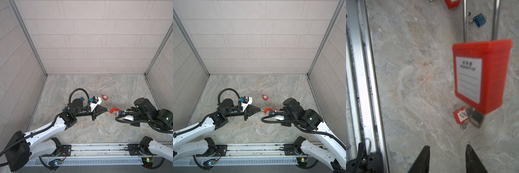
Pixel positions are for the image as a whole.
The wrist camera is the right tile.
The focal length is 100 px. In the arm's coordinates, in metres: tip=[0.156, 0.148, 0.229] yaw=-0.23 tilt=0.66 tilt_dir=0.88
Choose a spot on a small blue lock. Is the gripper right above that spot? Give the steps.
Small blue lock: at (479, 20)
Where the gripper would land: (419, 120)
Gap right in the picture ≈ 0.211 m
Gap up in the picture ≈ 0.341 m
Picture right, in the arm's axes = (cos(yaw), sin(yaw)) = (cos(-0.23), sin(-0.23)) = (0.974, -0.228)
Picture up, in the arm's axes = (-sin(yaw), cos(yaw)) = (0.228, 0.974)
Move = gap right × picture right + gap up × picture up = 0.211 × (0.974, -0.228) + 0.341 × (0.228, 0.974) = (0.283, 0.284) m
Target = tip + move = (0.156, 0.148) + (0.283, 0.284) = (0.439, 0.432) m
Distance to move = √(0.283² + 0.284²) = 0.401 m
Lined up (within 0.02 m)? 0.401 ≥ 0.02, so no
